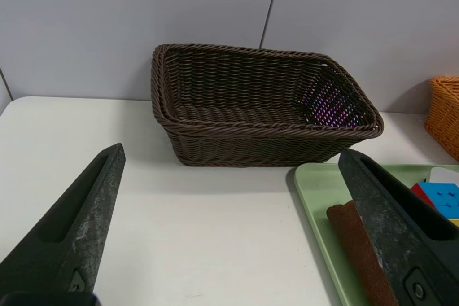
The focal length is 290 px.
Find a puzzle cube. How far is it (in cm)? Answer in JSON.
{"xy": [443, 195], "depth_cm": 34.6}
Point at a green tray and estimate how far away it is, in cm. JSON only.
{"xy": [319, 182], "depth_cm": 41.5}
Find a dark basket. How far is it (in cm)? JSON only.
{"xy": [257, 107], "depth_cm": 51.6}
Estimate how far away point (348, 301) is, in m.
0.291
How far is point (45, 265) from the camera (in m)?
0.065
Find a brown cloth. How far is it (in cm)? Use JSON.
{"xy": [347, 225], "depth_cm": 32.5}
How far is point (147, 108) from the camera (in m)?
0.494
